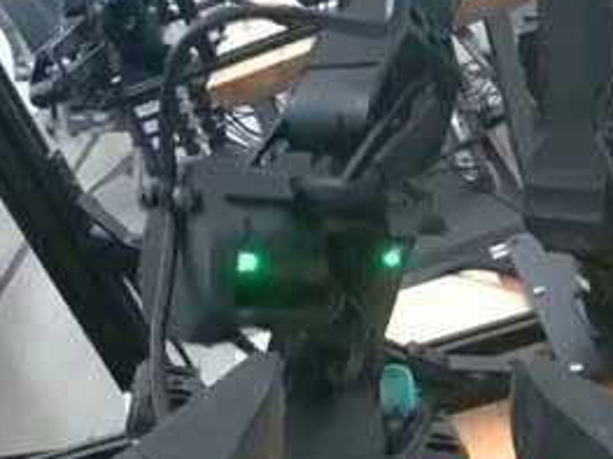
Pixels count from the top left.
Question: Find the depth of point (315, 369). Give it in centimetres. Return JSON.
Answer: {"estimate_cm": 35.5}

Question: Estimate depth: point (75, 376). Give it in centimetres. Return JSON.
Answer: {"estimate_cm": 263.0}

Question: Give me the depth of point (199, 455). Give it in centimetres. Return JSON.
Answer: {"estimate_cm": 7.2}

